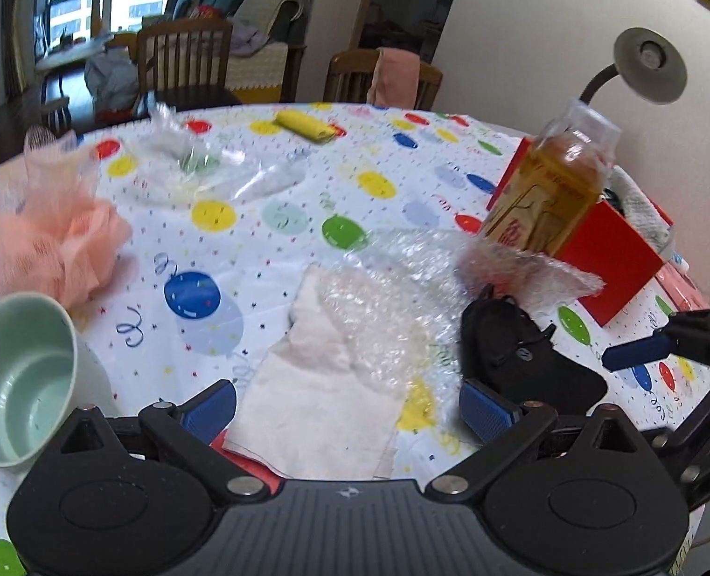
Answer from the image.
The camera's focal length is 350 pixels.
**What is the distance between the camera and the spot at (475,279)? Use a full sentence.**
Measured from the camera, the spot at (475,279) is 10.7 inches away.

**Between the spot at (363,387) and the spot at (580,292), how far is it? Use a full sentence.**
Between the spot at (580,292) and the spot at (363,387), the distance is 7.0 inches.

**I want to know how far the spot at (327,202) is from the spot at (475,279). Use a full sentence.**
As the crow flies, the spot at (327,202) to the spot at (475,279) is 6.1 inches.

**distance camera the spot at (363,387)
Use a full sentence.**
The depth of the spot at (363,387) is 8.2 inches.

**How far is the spot at (172,442) away from the spot at (130,306)? Use a full sentence.**
From the spot at (172,442) to the spot at (130,306) it is 7.1 inches.

